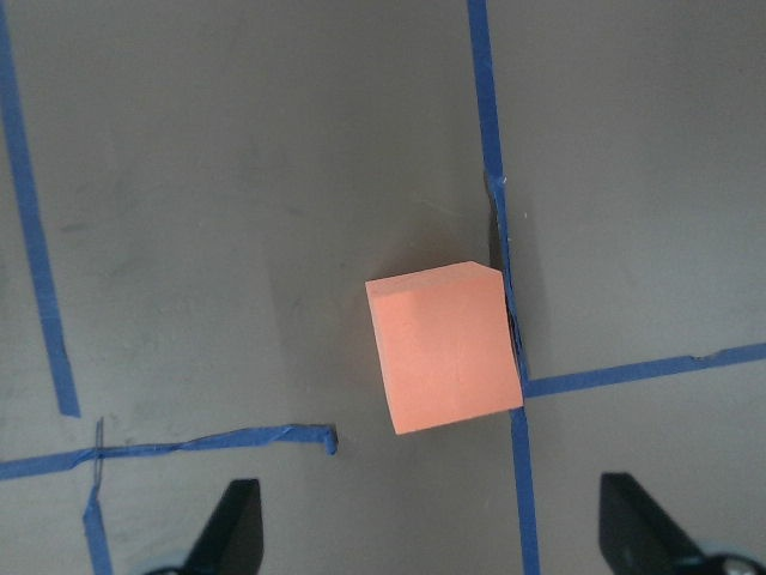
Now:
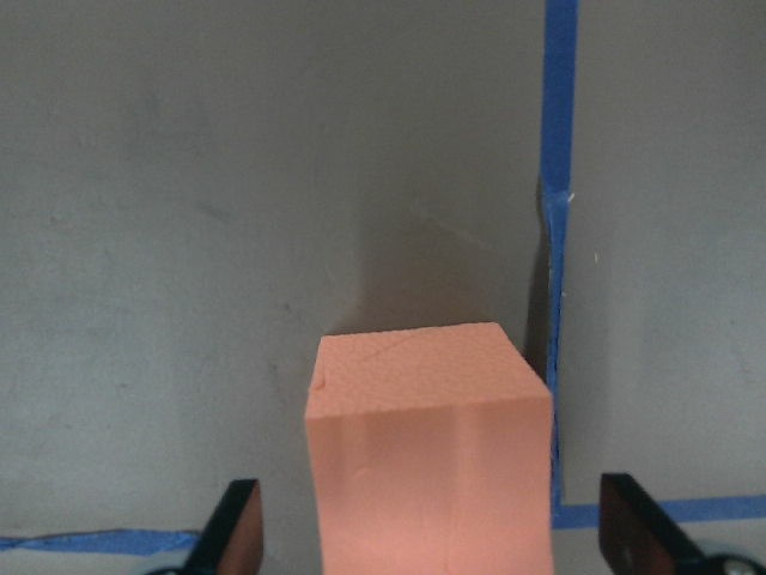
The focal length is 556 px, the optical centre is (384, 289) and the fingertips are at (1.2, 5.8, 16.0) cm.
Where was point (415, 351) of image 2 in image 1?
[425, 275]
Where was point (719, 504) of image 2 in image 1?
[632, 369]
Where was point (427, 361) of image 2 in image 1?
[433, 276]
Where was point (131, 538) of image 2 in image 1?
[252, 434]
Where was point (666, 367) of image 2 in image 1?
[579, 279]
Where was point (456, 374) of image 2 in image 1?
[450, 276]
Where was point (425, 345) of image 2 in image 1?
[430, 273]
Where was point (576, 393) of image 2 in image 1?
[526, 303]
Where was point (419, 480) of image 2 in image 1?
[438, 327]
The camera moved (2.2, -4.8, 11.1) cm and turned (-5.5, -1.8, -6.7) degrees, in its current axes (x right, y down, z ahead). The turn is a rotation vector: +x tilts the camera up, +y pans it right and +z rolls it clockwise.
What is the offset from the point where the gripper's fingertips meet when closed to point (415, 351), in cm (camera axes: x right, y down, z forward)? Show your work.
In image 1: (425, 275)
Lens distortion: small
Without the rotation = (425, 275) rotated by (5.5, 1.8, 6.7) degrees = (447, 227)
Shift in y = 227 - 351 = -124 px
Pixels from centre = 227 - 289 = -62 px
Depth = (focal length * move down - pixels from centre * move ahead) / shift = (556 * (-4.8) - (-62) * 11.1) / (-124) = (-2668.8 - (-688.2)) / (-124) = -1980.6 / (-124) = 16.0 cm
Right of the camera = (x - centre x) * depth / focal length = (415 - 384) * 16.0 / 556 = 0.9 cm
Down from the camera = (y - centre y) * depth / focal length = (351 - 289) * 16.0 / 556 = 1.8 cm
Offset = (right, down, depth) - fingertips = (0.9, 1.8, 16.0) - (1.2, 5.8, 16.0) = (-0.3, -4.0, 0.0) cm
Between the fingers? no
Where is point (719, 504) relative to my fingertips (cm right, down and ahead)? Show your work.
In image 1: (632, 369)
Lens distortion: small
Without the rotation = (632, 369) rotated by (5.5, 1.8, 6.7) degrees = (642, 345)
Shift in y = 345 - 504 = -159 px
Pixels from centre = 345 - 289 = 56 px
Depth = (focal length * move down - pixels from centre * move ahead) / shift = (556 * (-4.8) - 56 * 11.1) / (-159) = (-2668.8 - 621.6) / (-159) = -3290.4 / (-159) = 20.7 cm
Right of the camera: about 12.6 cm
Down from the camera: about 8.1 cm
Offset = (right, down, depth) - fingertips = (12.6, 8.1, 20.7) - (1.2, 5.8, 16.0) = (11.4, 2.3, 4.7) cm
Between the fingers? no
